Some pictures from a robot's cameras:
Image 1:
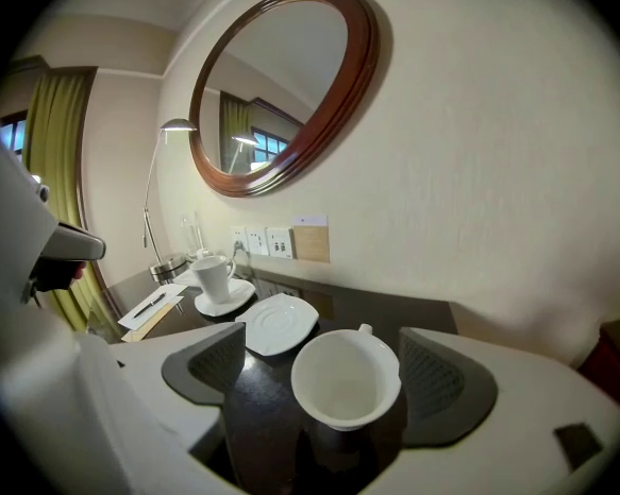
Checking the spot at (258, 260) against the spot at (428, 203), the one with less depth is the spot at (428, 203).
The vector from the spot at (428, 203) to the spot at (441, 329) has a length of 23 cm.
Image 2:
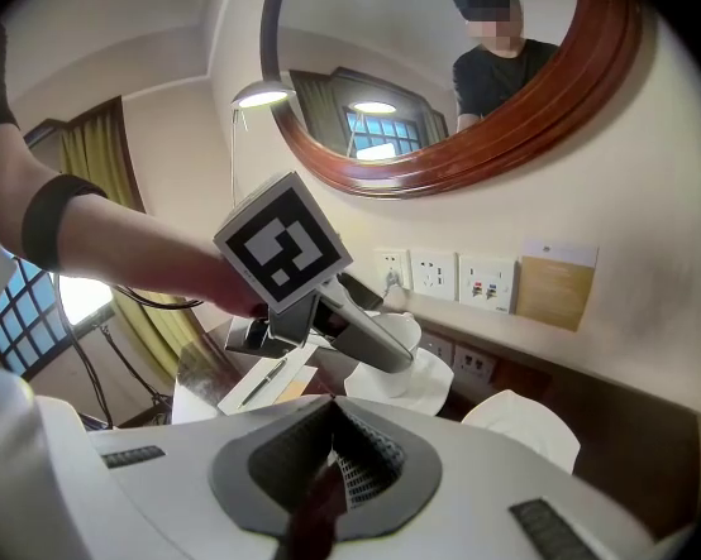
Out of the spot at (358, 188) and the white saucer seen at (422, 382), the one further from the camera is the spot at (358, 188).
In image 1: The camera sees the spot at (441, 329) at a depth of 20 cm.
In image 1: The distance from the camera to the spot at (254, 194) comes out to 45 cm.
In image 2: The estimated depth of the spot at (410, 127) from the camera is 25 cm.
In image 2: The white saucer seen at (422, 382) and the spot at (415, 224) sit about 26 cm from each other.
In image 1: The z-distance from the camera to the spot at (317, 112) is 28 cm.
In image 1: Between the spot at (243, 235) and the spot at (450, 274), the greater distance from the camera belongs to the spot at (243, 235).
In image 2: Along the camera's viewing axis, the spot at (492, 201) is 22 cm out.
